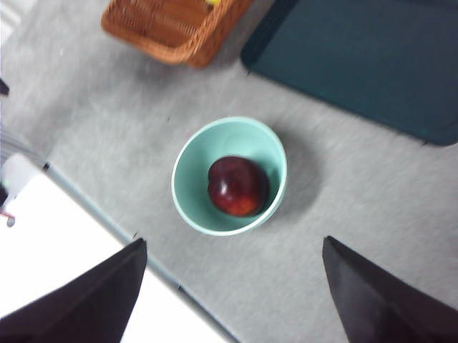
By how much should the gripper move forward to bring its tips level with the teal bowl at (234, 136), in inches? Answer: approximately 9.0 in
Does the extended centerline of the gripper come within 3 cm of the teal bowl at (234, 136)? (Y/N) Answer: Y
